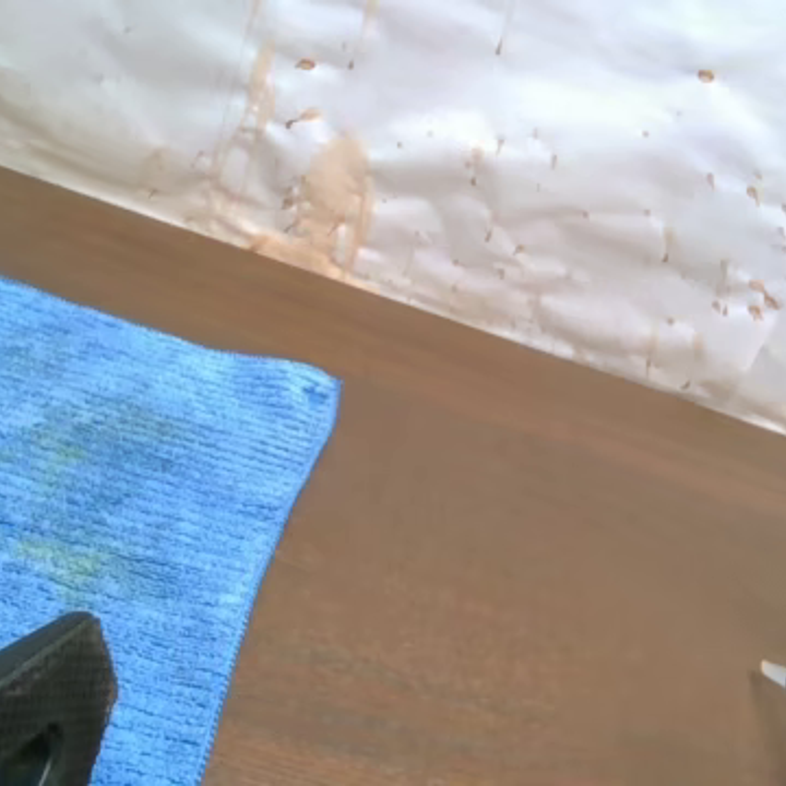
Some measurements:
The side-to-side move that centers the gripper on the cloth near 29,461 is 199 millimeters left.
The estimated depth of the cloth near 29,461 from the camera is 323 millimeters.
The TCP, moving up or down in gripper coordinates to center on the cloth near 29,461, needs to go 97 millimeters down.
